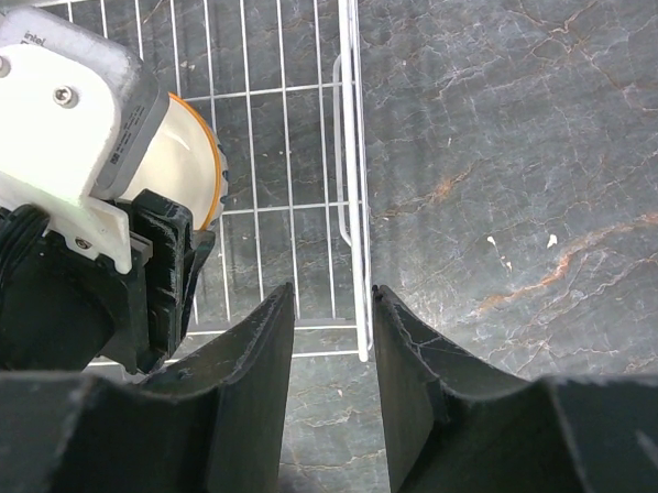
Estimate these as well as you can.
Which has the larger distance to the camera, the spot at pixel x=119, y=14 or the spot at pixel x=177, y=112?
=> the spot at pixel x=119, y=14
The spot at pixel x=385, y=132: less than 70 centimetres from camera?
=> yes
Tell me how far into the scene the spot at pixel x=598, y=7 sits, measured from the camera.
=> 32.3 centimetres
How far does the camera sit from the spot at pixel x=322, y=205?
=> 35.6 centimetres
